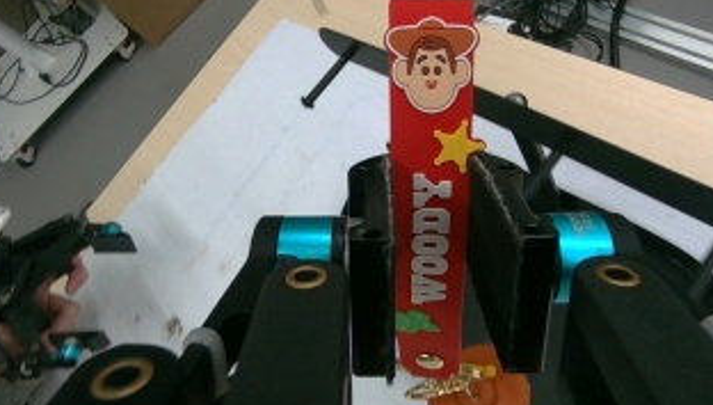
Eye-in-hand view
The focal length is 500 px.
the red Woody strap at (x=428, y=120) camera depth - 10.4 cm.
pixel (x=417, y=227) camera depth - 11.5 cm.
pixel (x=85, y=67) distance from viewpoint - 187.5 cm.
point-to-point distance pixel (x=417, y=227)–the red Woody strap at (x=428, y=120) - 2.6 cm.
